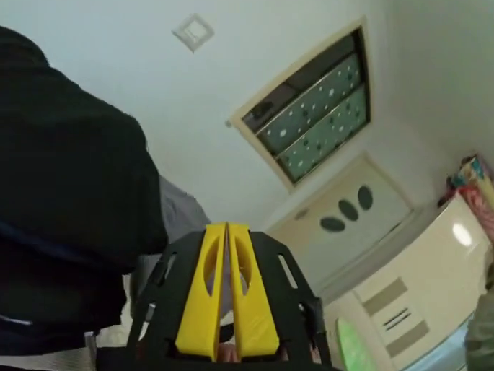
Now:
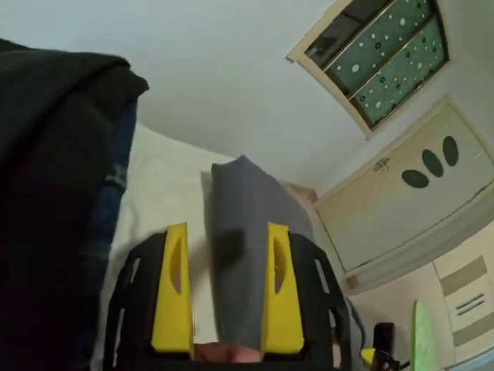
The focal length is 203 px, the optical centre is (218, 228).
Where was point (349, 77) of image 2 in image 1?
[276, 141]
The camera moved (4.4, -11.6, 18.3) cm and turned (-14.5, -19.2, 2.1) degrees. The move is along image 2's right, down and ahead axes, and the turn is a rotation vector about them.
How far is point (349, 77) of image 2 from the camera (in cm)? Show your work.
Same point in image 1: (276, 141)
Lens distortion: too large to triangulate
Depth by eye ≈ 131.3 cm
